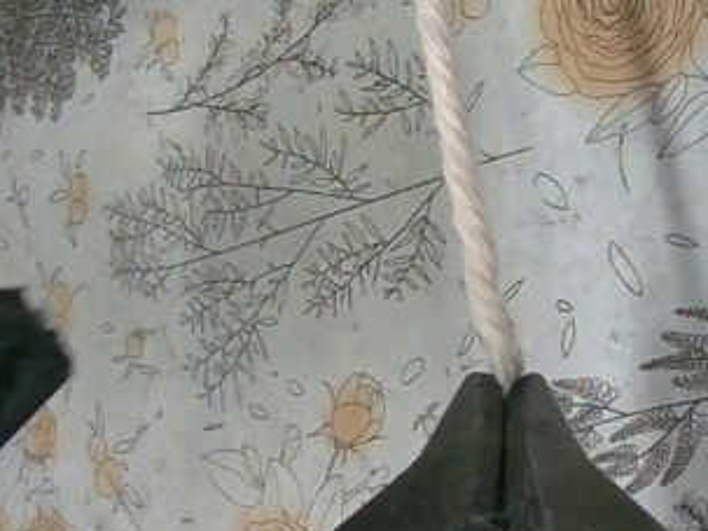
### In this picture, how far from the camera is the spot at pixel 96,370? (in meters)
0.327 m.

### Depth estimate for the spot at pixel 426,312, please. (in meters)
0.237 m.

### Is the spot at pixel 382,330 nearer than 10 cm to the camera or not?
No.

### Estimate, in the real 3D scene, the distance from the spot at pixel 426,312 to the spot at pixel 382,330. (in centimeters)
1.5 cm.

